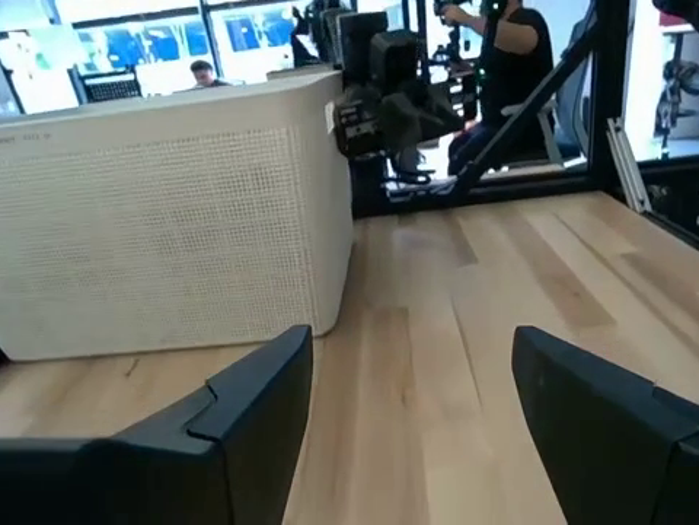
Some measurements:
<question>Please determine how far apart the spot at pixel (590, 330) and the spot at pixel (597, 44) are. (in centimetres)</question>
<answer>49.5 cm</answer>
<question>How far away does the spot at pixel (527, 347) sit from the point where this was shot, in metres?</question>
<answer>0.096 m</answer>
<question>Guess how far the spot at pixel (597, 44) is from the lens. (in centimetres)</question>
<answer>64.0 cm</answer>
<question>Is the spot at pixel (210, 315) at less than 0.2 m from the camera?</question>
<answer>No</answer>
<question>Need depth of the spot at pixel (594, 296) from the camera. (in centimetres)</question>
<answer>37.7 cm</answer>
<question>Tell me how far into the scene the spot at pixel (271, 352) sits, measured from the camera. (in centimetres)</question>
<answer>8.9 cm</answer>
